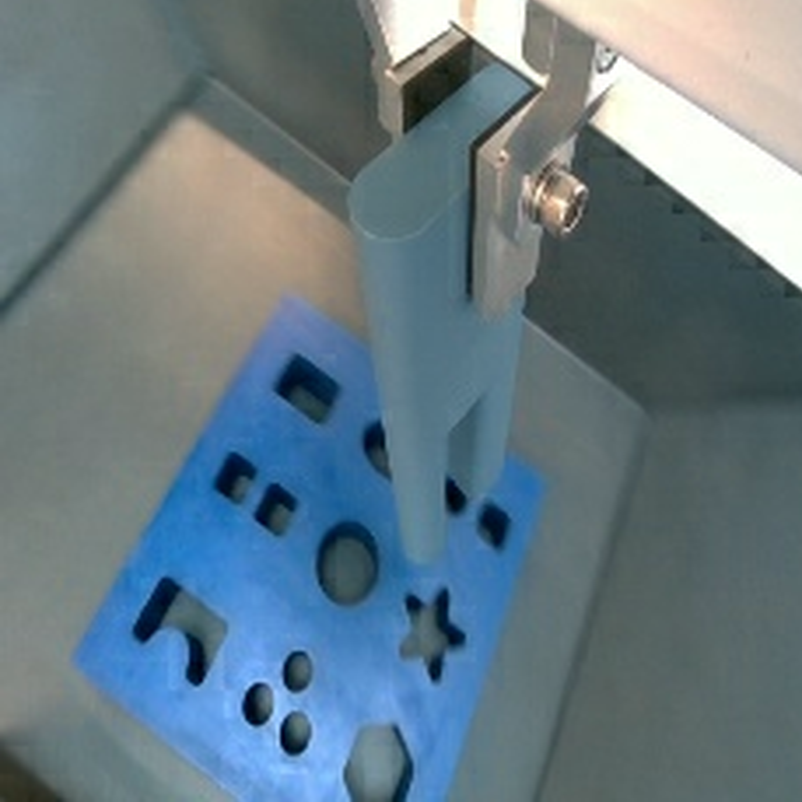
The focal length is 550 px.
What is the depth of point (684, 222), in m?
0.399
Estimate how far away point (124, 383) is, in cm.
42.6
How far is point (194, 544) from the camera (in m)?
0.354
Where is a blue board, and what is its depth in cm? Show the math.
Position in the image: (271, 621)
Edge pixels: (169, 490), (485, 677)
Apparent span = √((485 - 169)² + (677 - 490)²) = 367 px
Physical span ≈ 23.0 cm
Distance from the camera = focal length · physical span / apparent span = 550 · 23.0 / 367 = 34.5 cm
